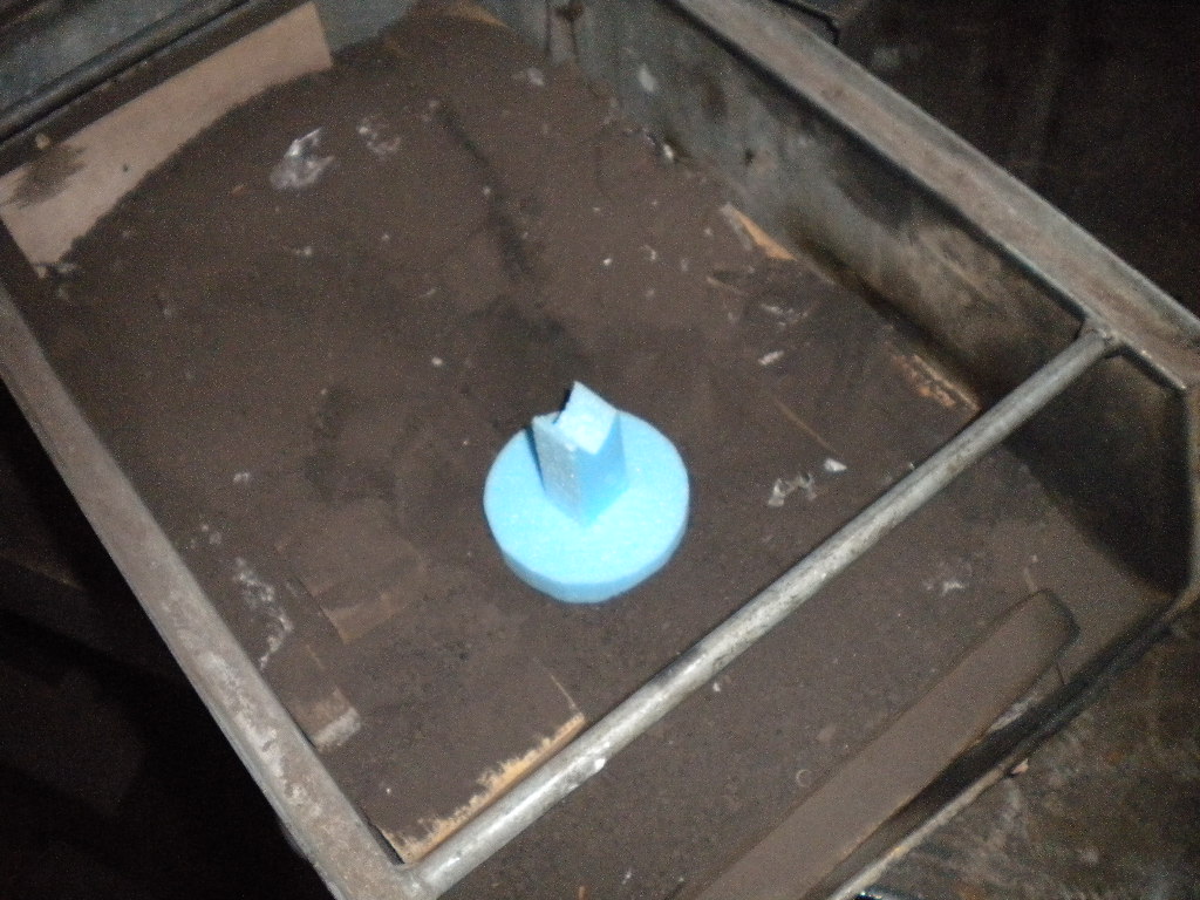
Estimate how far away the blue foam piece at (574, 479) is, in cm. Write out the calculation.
Opposite edges: (515, 573), (658, 430)
True size ≈ 14.6 cm
Apparent size = √((658 − 515)² + (573 − 430)²) = 202 px
Focal length ≈ 1210 px
Distance from the camera = focal length × true size / apparent size = 1210 × 14.6 / 202 = 87.5 cm
